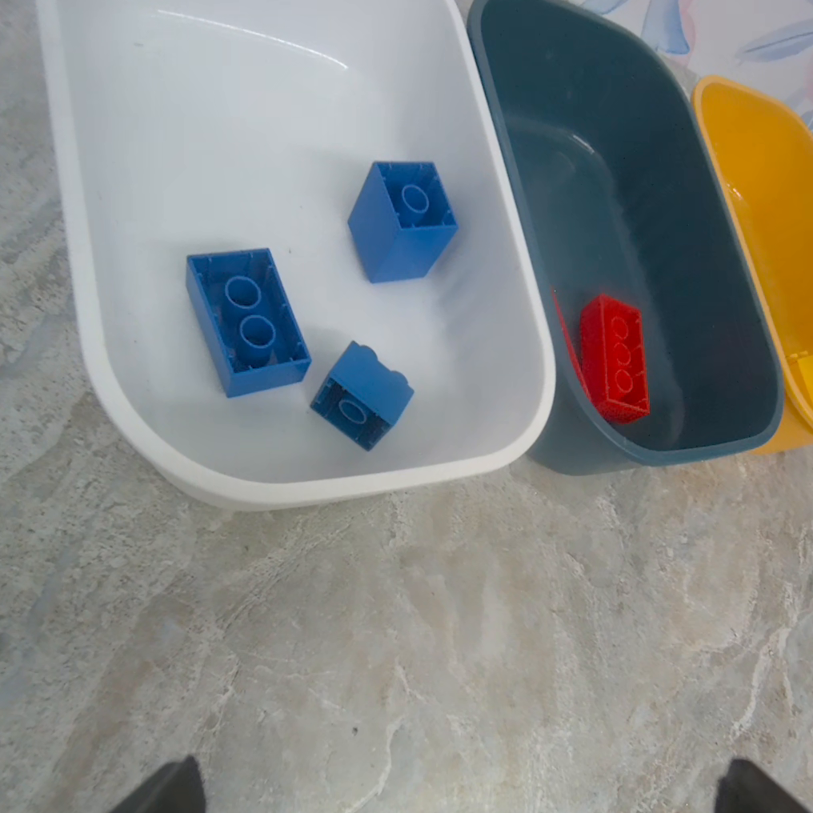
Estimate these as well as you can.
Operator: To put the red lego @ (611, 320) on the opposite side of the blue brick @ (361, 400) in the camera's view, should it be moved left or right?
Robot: left
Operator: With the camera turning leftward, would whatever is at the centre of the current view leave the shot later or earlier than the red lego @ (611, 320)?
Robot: later
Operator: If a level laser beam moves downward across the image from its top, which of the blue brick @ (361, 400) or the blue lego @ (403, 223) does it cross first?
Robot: the blue lego
